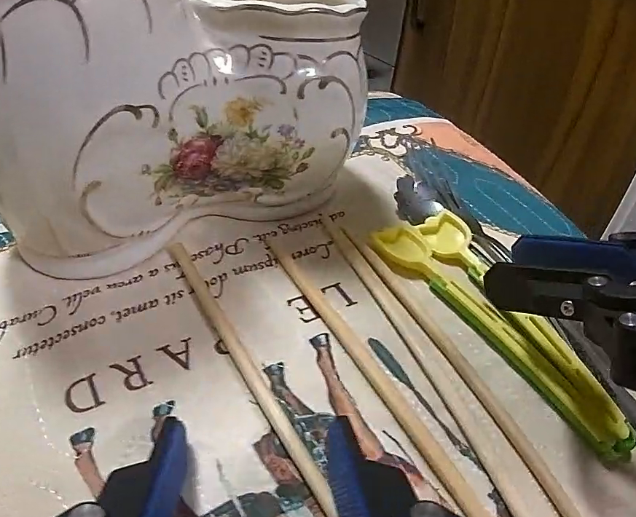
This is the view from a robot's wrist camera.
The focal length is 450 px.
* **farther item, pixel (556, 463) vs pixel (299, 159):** pixel (299, 159)
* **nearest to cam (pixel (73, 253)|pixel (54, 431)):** pixel (54, 431)
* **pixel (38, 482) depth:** 0.098 m
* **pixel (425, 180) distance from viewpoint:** 0.249 m
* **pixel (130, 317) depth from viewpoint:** 0.149 m
